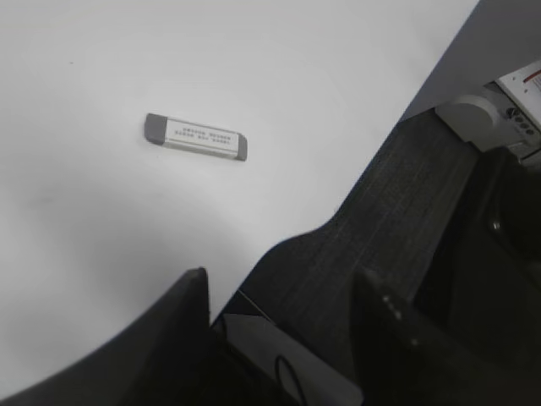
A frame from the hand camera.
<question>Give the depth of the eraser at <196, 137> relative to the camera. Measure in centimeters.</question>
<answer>24.5 cm</answer>
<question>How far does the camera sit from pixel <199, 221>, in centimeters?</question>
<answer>24.4 cm</answer>
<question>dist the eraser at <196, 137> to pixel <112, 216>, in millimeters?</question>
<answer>65 mm</answer>
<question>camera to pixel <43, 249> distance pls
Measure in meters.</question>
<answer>0.205 m</answer>
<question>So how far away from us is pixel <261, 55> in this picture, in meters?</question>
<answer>0.289 m</answer>
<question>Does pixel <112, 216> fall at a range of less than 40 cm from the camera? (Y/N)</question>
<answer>Y</answer>
